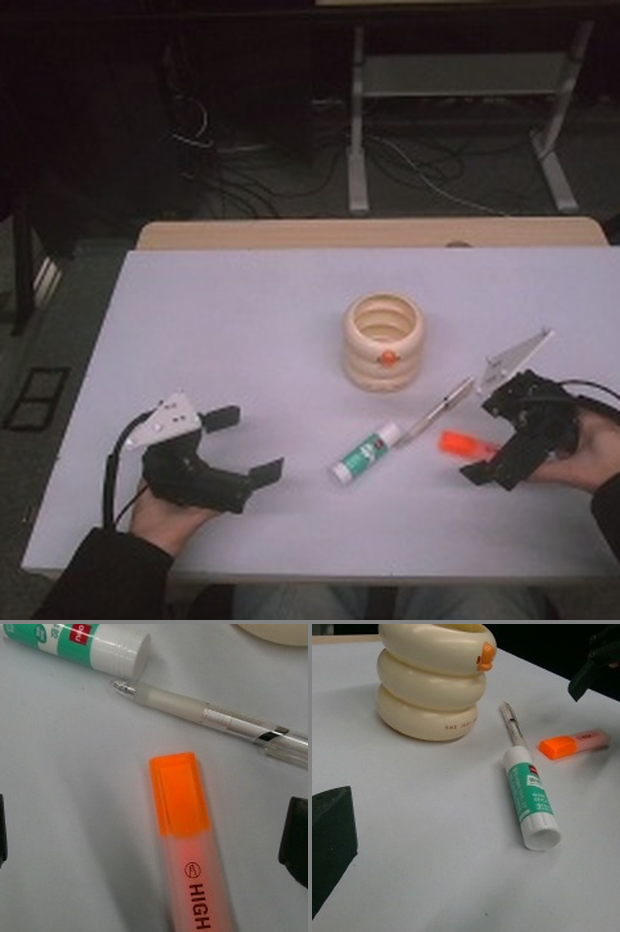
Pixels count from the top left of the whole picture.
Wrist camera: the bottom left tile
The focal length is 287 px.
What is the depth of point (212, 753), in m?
0.151
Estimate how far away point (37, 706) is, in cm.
16.8
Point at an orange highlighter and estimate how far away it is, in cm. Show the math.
Position in the image: (188, 841)
Opposite edges: (162, 853), (215, 844)
Size in pixels = sqrt((215 - 162)**2 + (853 - 844)**2) = 54 px
Actual size ~ 2.4 cm
Distance from the camera = focal length * actual size / size in pixels = 287 * 2.4 / 54 = 12.8 cm
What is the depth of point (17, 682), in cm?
17.4
